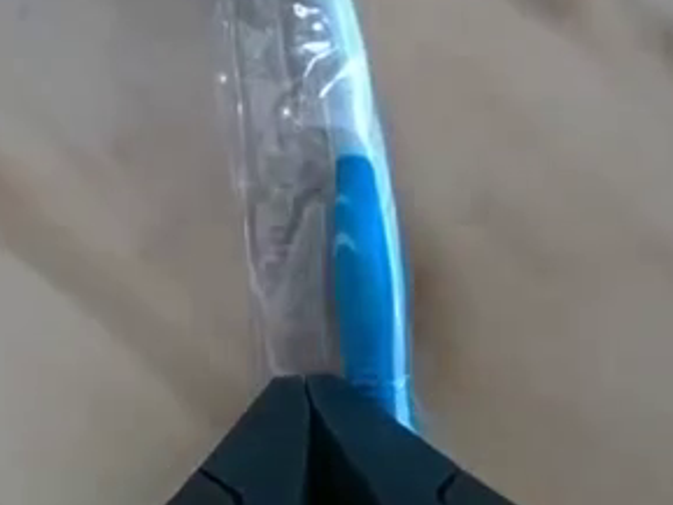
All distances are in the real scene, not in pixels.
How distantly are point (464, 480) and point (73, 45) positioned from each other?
0.093 m

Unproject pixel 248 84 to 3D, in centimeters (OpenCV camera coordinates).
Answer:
(-1.4, -2.6, 11.6)

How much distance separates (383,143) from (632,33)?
0.038 m

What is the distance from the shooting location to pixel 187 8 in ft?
0.395

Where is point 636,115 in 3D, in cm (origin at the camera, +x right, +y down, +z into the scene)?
(4.2, -1.9, 11.3)

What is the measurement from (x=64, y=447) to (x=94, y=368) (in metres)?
0.014

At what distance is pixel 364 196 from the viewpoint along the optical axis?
10.8cm

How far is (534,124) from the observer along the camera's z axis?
11.4 cm

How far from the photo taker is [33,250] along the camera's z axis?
0.119m

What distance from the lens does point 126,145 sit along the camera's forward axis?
0.119 meters

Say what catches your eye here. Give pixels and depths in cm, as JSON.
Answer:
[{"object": "blue toothbrush", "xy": [345, 224], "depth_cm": 10.7}]

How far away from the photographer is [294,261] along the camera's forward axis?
0.112 metres

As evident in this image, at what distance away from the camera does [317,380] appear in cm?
10.3

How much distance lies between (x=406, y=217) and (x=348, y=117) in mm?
17

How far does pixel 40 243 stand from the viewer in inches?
4.67
